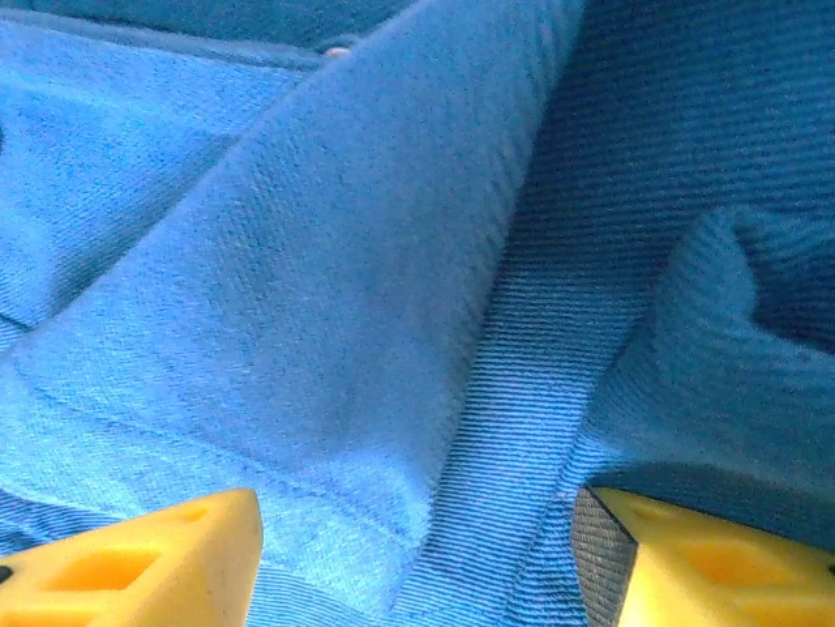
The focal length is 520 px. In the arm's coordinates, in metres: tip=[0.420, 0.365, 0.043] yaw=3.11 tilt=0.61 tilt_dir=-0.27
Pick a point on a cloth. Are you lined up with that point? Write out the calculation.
Cloth: pixel (393, 301)
Spot straight below the gripper: (454, 480)
Error right in the image ≈ -0.013 m
Error up in the image ≈ 0.036 m
Image right, in the arm's axes = (cos(yaw), sin(yaw)) = (cos(3.11), sin(3.11)) = (-1.000, 0.032)
Image up, in the arm's axes = (-sin(yaw), cos(yaw)) = (-0.032, -1.000)
Move = error right · image right + error up · image up = -0.013 · (-1.000, 0.032) + 0.036 · (-0.032, -1.000) = (0.012, -0.036) m
New position = tip + move = (0.420, 0.365) + (0.012, -0.036) = (0.432, 0.329) m
Distance to move = √(0.012² + (-0.036)²) = 0.038 m
Lined up (within 0.02 m)? 0.038 ≥ 0.02, so no
